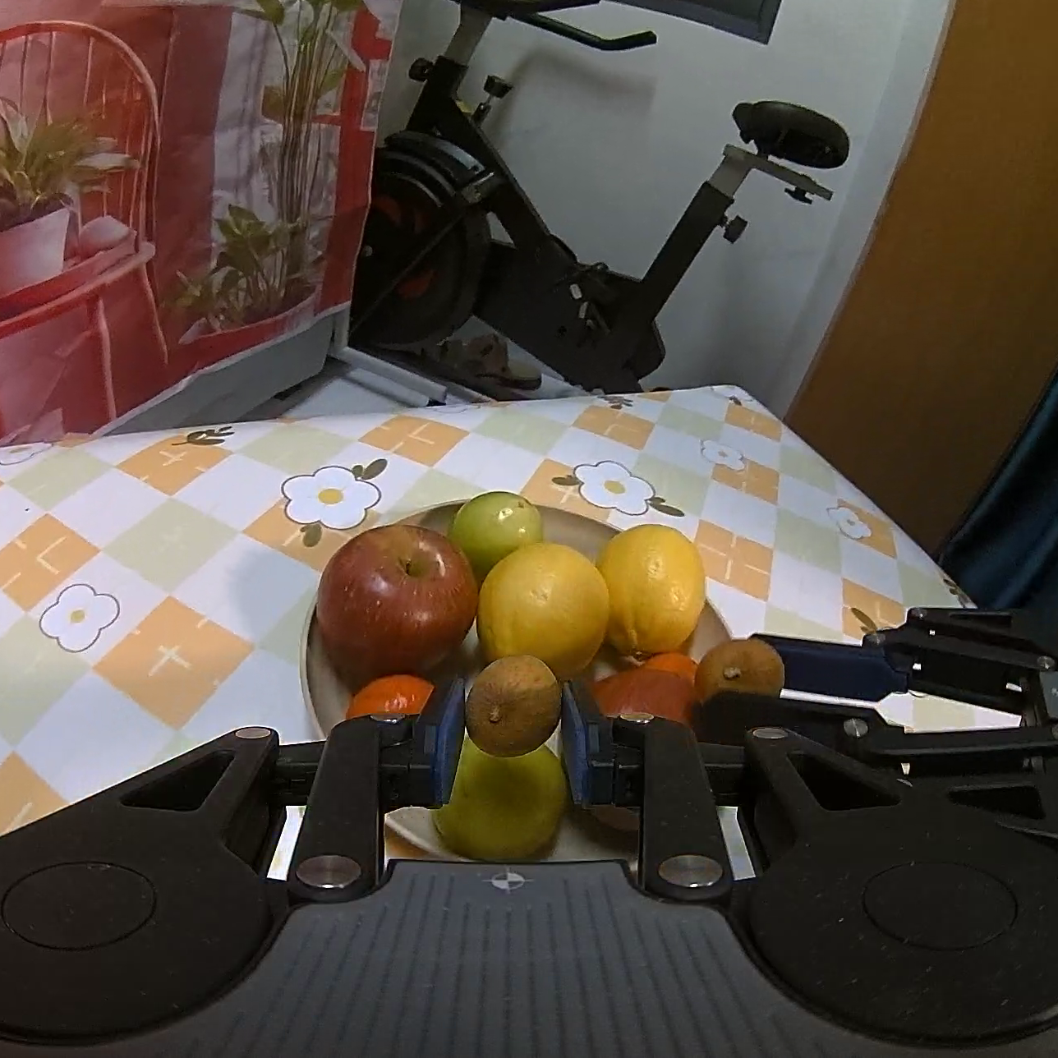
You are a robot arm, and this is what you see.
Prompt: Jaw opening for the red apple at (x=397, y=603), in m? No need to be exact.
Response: 0.06

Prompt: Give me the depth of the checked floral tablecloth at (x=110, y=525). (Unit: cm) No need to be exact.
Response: 28

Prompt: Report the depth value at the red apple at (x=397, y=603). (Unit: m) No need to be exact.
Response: 0.22

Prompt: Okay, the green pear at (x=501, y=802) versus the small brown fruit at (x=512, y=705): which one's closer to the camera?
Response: small brown fruit

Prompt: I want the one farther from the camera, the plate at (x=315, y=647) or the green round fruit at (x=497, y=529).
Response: green round fruit

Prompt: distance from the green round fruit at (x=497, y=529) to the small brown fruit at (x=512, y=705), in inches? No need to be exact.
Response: 5

